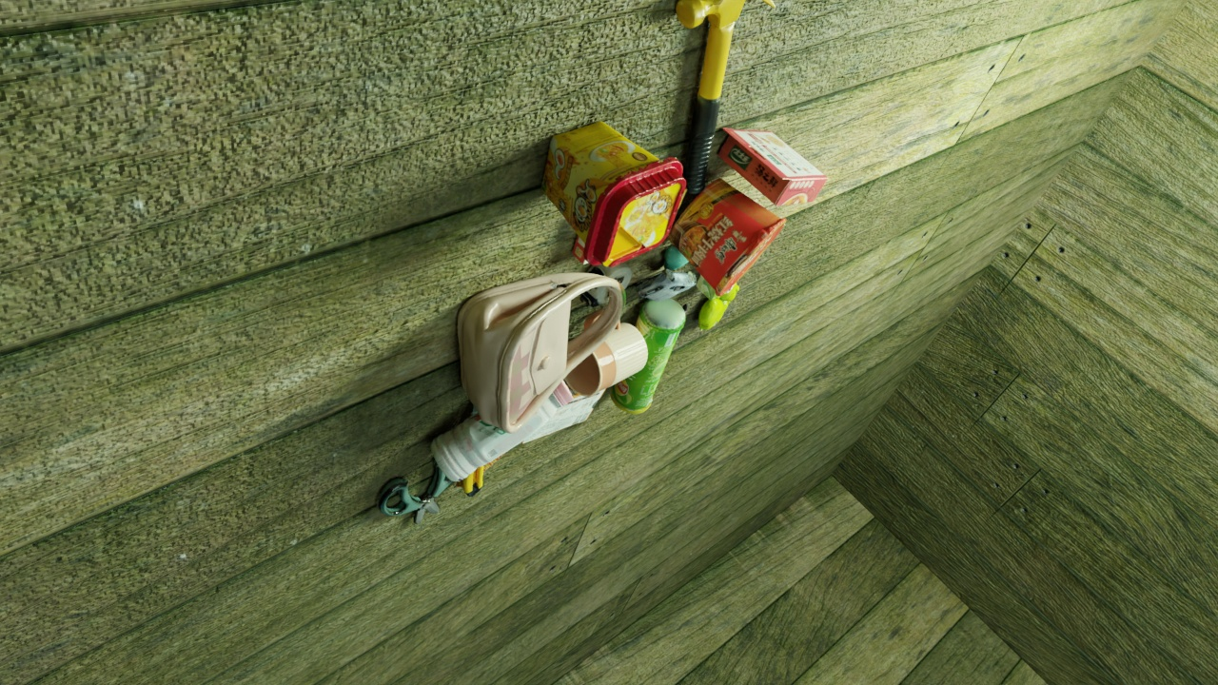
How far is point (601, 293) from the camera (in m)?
1.15
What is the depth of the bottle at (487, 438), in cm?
117.5
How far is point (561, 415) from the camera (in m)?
1.28
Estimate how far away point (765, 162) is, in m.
1.13
